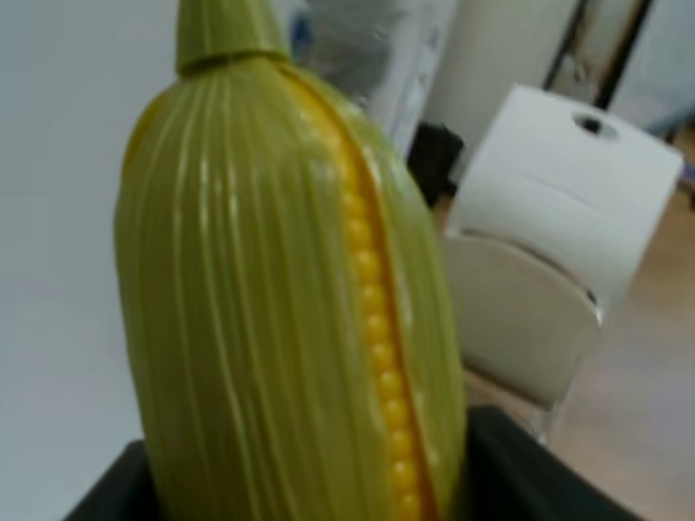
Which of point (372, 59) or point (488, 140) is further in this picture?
point (488, 140)

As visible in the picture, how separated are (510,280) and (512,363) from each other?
0.301 m

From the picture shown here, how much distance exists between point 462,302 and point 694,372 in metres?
1.425

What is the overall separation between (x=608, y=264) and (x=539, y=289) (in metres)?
0.184

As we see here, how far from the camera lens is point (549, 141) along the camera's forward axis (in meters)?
1.767

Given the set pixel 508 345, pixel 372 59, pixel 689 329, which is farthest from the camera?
pixel 689 329

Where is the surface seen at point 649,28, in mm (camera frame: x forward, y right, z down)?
(3199, 1284, -987)

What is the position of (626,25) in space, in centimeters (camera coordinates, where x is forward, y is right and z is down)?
(323.4, 120.4, -101.4)

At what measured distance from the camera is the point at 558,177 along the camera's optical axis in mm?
1750

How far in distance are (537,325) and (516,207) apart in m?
0.336

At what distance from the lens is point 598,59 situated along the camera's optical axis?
3316mm

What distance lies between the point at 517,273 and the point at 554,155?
30.1 centimetres

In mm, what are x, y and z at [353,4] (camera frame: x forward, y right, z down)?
(954, 8, -327)

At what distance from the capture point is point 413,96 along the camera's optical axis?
126.1cm

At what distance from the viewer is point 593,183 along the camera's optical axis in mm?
1741

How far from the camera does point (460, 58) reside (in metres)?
2.909

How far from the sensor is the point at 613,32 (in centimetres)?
325.7

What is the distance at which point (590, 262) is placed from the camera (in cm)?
172.9

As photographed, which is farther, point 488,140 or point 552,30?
point 552,30

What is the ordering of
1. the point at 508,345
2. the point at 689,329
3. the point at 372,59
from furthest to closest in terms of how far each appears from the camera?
the point at 689,329
the point at 508,345
the point at 372,59

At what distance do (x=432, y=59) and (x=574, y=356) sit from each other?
65.5 cm

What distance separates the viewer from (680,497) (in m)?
1.979
